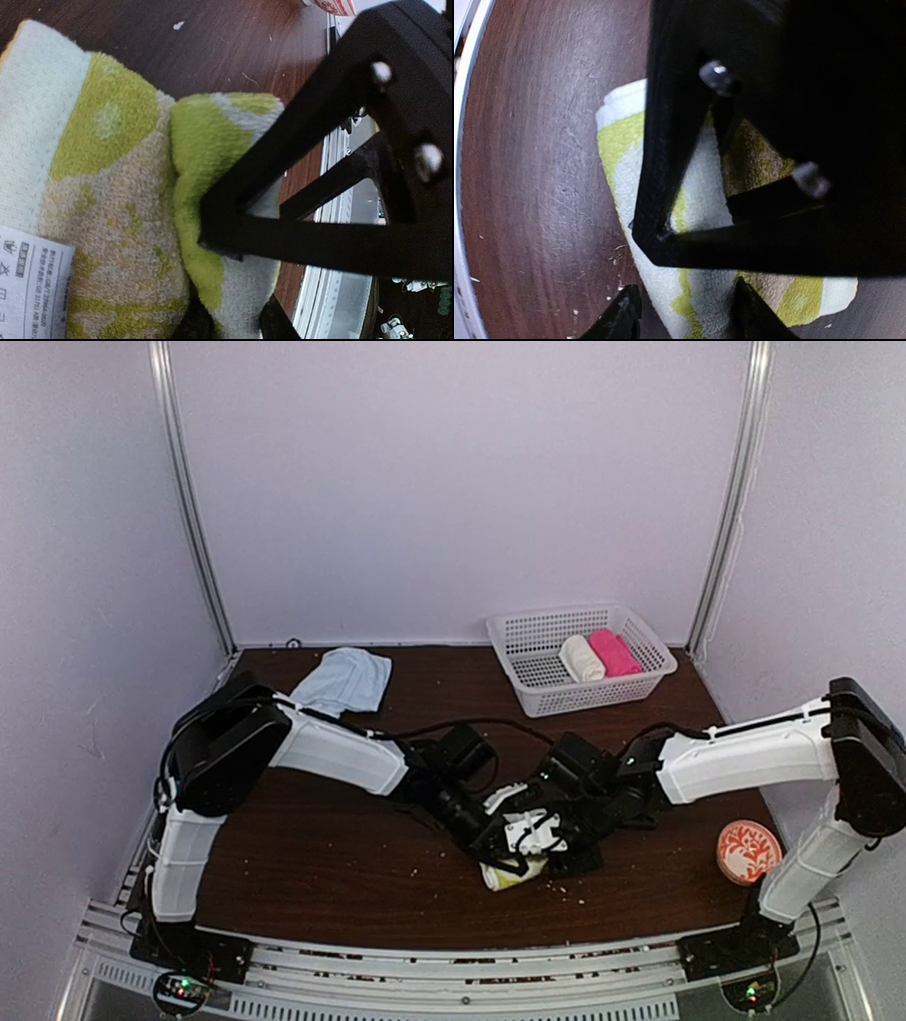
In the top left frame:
I need the distance from the fingertips to the towel near <106, 162>. Tell me briefly.
Close to 75 mm.

